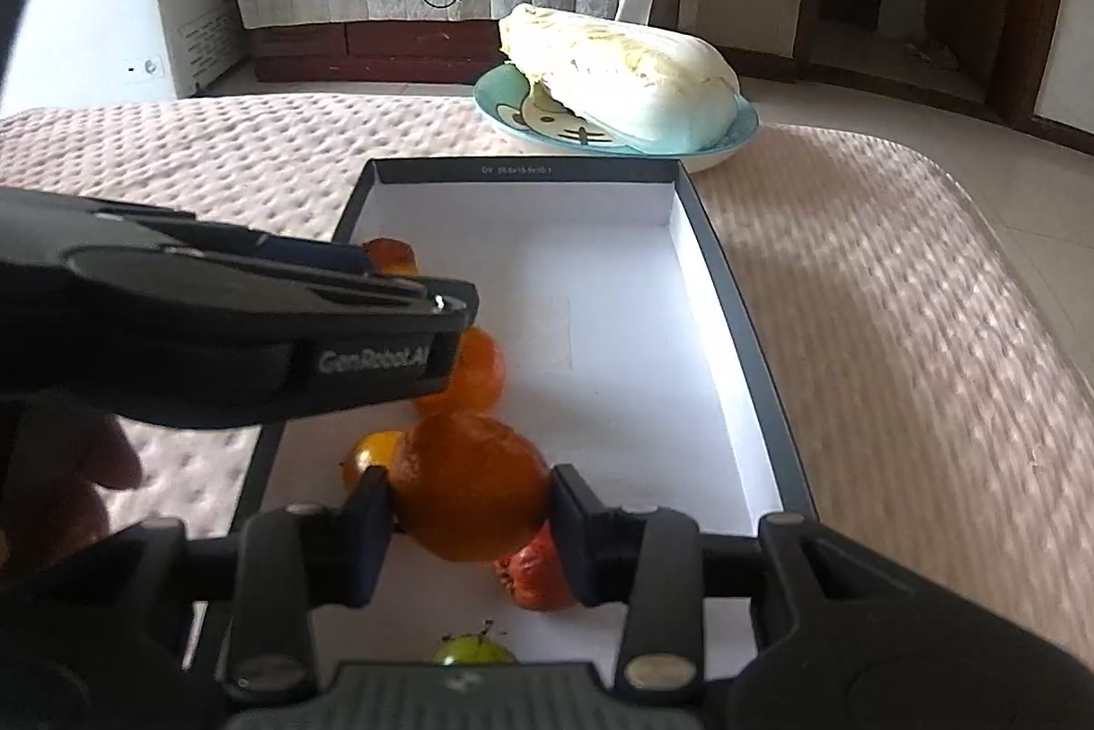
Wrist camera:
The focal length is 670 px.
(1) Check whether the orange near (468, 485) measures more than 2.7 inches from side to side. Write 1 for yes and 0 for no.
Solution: 0
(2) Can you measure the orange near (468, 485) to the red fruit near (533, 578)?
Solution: 2.8 inches
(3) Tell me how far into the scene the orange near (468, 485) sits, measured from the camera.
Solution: 5.0 inches
